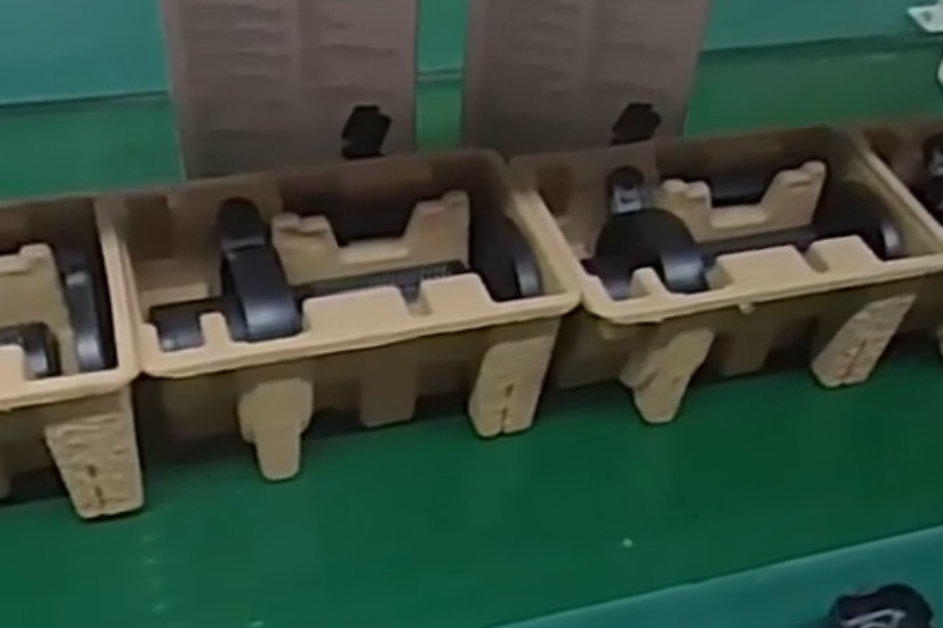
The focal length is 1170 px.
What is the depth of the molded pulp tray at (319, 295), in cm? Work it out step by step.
Endpoints: (133, 301), (578, 301)
Actual size ~ 24.8 cm
Size in pixels = 578 - 133 = 445 px
Distance from the camera = focal length * actual size / size in pixels = 1170 * 24.8 / 445 = 65.2 cm
